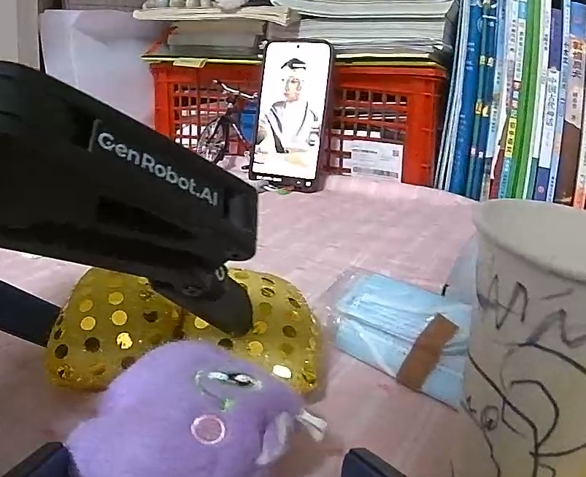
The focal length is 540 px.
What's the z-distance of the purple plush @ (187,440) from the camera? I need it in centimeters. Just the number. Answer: 12.9
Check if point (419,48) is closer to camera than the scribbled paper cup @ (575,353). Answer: No.
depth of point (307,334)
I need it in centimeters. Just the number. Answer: 20.8
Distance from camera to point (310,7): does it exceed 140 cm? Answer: No.
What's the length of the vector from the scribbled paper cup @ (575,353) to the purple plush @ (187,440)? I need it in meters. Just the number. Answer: 0.096
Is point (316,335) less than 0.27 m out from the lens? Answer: Yes.
